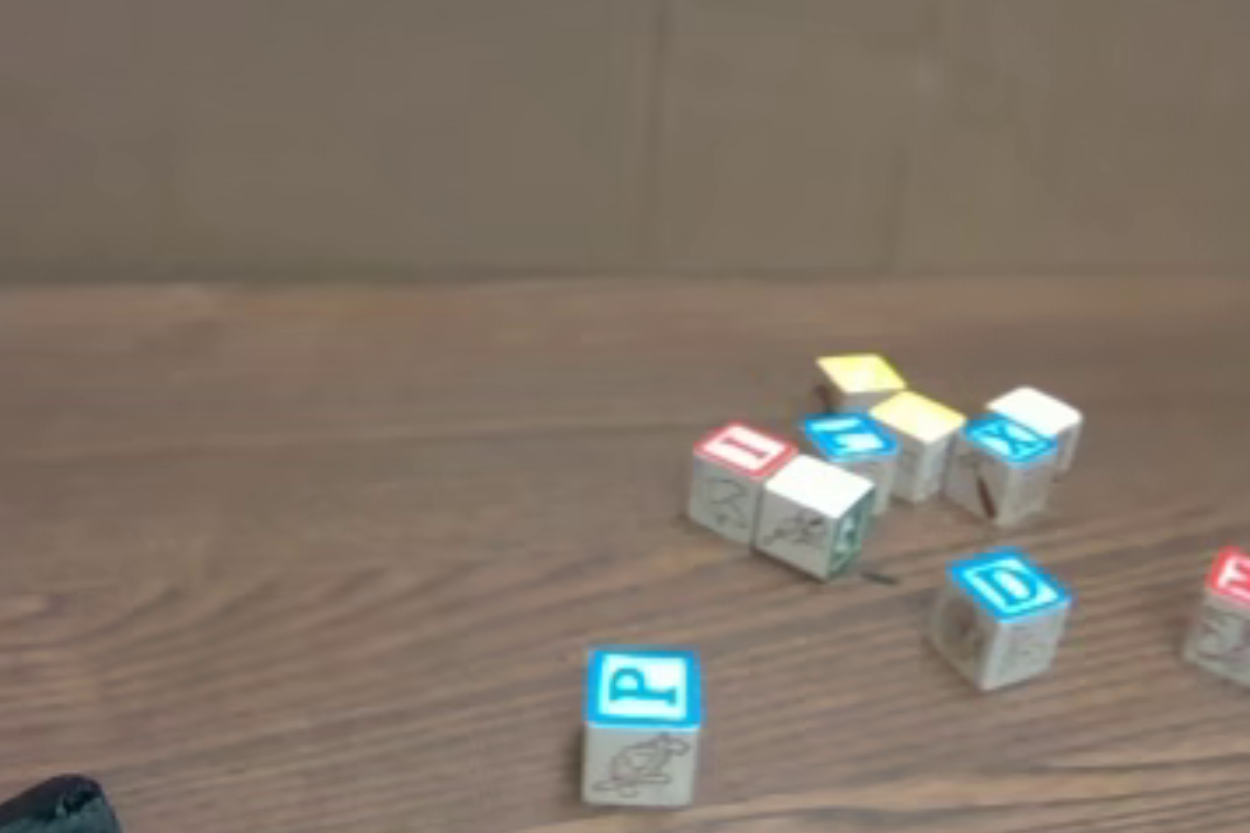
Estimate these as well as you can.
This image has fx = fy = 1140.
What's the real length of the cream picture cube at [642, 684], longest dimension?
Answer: 4.2 centimeters
